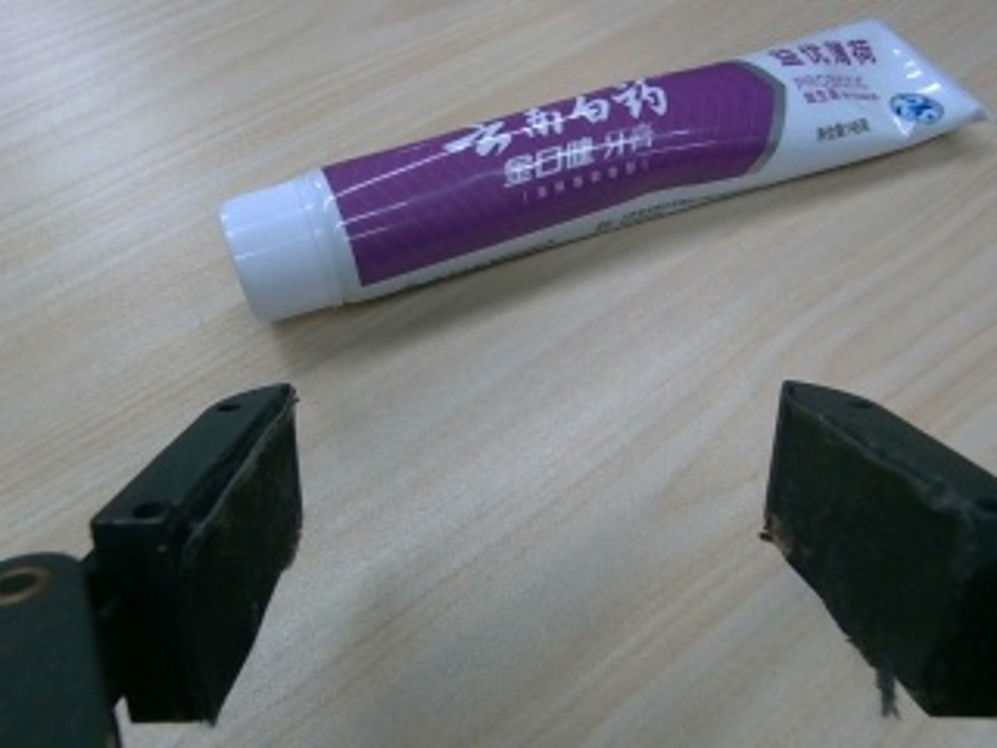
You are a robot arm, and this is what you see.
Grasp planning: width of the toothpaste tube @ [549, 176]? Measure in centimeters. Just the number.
3.1
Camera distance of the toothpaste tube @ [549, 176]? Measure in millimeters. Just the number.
147
